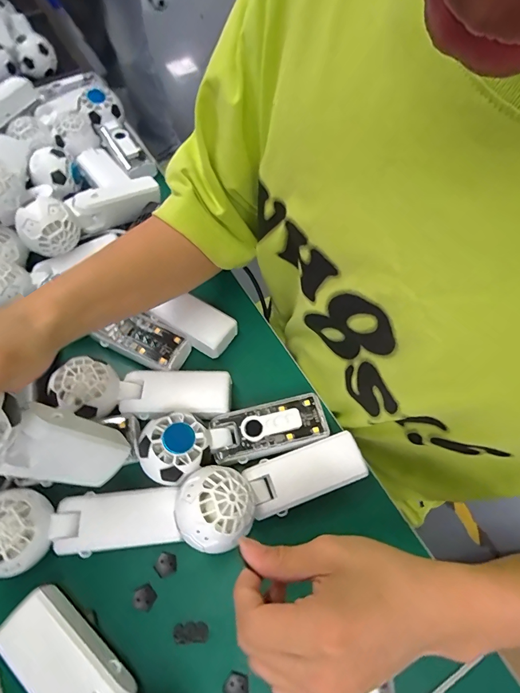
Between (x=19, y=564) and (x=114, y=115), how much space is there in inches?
22.98

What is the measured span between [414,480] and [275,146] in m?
0.355

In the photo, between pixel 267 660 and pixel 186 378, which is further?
pixel 186 378

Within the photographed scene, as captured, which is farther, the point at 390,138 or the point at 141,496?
the point at 141,496

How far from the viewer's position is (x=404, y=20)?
0.166 m

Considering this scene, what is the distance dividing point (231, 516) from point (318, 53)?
30.6cm

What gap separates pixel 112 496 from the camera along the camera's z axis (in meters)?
0.319

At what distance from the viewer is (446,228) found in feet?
0.578

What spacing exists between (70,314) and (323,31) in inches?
8.92

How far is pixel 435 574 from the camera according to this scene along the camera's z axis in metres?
0.224

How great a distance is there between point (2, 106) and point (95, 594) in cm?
61.4

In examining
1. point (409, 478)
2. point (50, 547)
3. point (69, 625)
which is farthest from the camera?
point (409, 478)

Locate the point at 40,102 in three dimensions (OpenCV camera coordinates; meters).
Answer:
(-0.333, -0.371, 0.558)

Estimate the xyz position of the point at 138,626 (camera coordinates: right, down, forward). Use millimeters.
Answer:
(-99, 228, 299)

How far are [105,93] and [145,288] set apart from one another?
16.71 inches

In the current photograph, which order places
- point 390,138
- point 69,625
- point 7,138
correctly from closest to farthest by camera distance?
point 390,138, point 69,625, point 7,138

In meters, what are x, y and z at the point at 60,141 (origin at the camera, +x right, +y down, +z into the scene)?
(-0.280, -0.288, 0.516)

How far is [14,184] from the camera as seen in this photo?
1.367 ft

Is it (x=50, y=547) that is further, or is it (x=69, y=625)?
(x=50, y=547)

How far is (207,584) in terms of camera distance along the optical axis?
31.8 centimetres

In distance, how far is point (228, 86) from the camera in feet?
0.887

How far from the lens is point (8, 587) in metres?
0.298

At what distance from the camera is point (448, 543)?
1.020 meters
